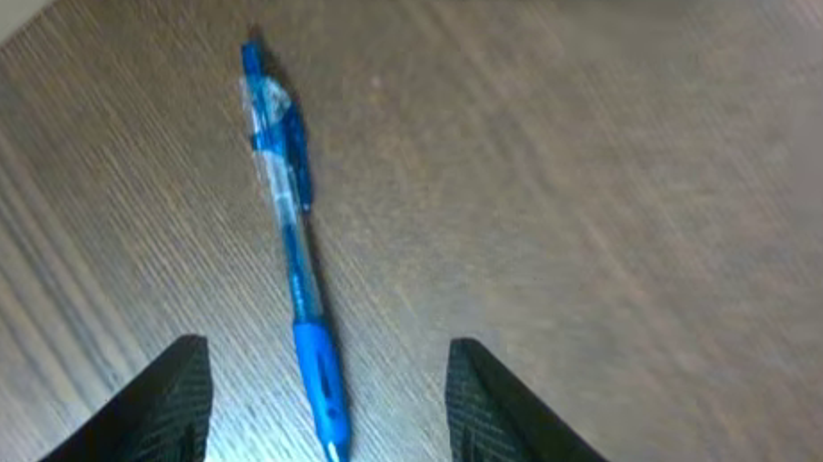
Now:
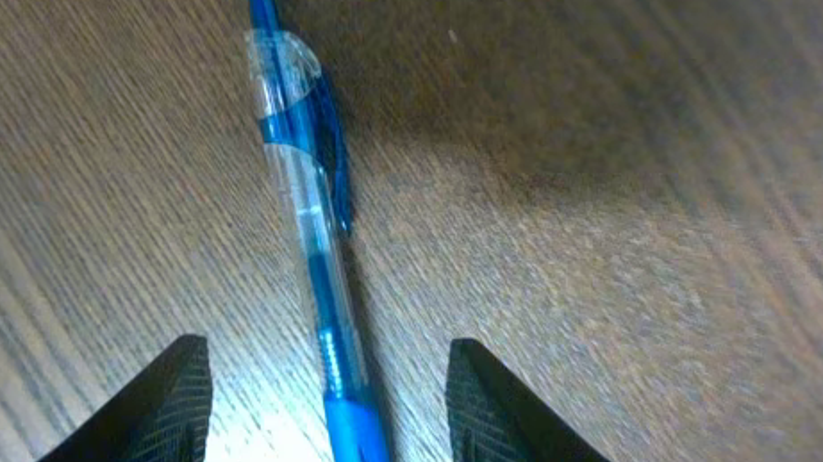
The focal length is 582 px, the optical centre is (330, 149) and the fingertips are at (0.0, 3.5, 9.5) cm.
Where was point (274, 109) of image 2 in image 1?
[259, 129]
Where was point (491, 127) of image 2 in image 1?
[401, 140]
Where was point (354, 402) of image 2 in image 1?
[313, 324]
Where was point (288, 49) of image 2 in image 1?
[269, 88]
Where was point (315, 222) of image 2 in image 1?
[286, 204]
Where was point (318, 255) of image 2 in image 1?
[288, 227]
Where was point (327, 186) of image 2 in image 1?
[294, 180]
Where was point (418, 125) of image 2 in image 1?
[354, 139]
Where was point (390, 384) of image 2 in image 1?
[338, 316]
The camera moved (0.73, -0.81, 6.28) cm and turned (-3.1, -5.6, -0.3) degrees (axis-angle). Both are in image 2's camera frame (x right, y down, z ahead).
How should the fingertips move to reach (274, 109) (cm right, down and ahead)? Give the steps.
In image 1: (259, 129)
Lens distortion: small
Corrected for the turn = (259, 129) rotated by (3.1, 5.6, 0.3) degrees = (316, 97)
Disparity in x = 316 - 274 = 42 px
Pixels from centre = 316 - 330 = -14 px
Depth = (focal length · move right - pixels from centre · move ahead) / disparity = (582 · 0.73 - (-14) · 6.28) / 42 = (424.86 - (-87.92)) / 42 = 512.78 / 42 = 12.2 cm
Right of the camera = (x - centre x) · depth / focal length = (274 - 330) · 12.2 / 582 = -1.2 cm
Down from the camera = (y - centre y) · depth / focal length = (109 - 149) · 12.2 / 582 = -0.8 cm
From the fingertips = (right, down, depth) - fingertips = (-1.2, -0.8, 12.2) - (0.0, 3.5, 9.5) = (-1.2, -4.3, 2.7) cm
Is that point where the fingertips would close? no
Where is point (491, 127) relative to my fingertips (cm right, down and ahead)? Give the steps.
In image 1: (401, 140)
Lens distortion: small
Corrected for the turn = (401, 140) rotated by (3.1, 5.6, 0.3) degrees = (460, 109)
Disparity in x = 460 - 491 = -31 px
Pixels from centre = 460 - 330 = 130 px
Depth = (focal length · move right - pixels from centre · move ahead) / disparity = (582 · 0.73 - 130 · 6.28) / (-31) = (424.86 - 816.4) / (-31) = -391.54 / (-31) = 12.6 cm
Right of the camera = (x - centre x) · depth / focal length = (491 - 330) · 12.6 / 582 = 3.5 cm
Down from the camera = (y - centre y) · depth / focal length = (127 - 149) · 12.6 / 582 = -0.5 cm
From the fingertips = (right, down, depth) - fingertips = (3.5, -0.5, 12.6) - (0.0, 3.5, 9.5) = (3.5, -4.0, 3.1) cm
Is that point where the fingertips would close? no
